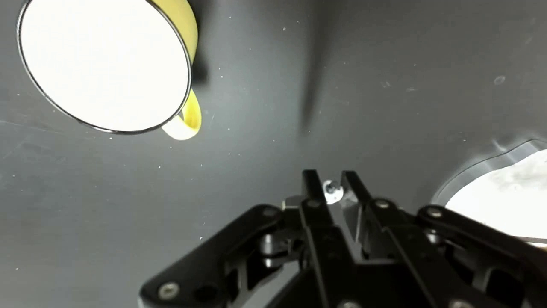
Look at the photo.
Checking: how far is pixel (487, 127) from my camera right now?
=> I'd say 35 cm.
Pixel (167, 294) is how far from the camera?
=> The camera is 8 cm from pixel (167, 294).
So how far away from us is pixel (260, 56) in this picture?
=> 28 cm.
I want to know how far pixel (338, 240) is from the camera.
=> Somewhere near 10 cm.
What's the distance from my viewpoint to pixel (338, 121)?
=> The depth is 33 cm.
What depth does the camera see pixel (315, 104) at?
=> Close to 32 cm.
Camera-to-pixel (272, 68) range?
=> Looks like 29 cm.
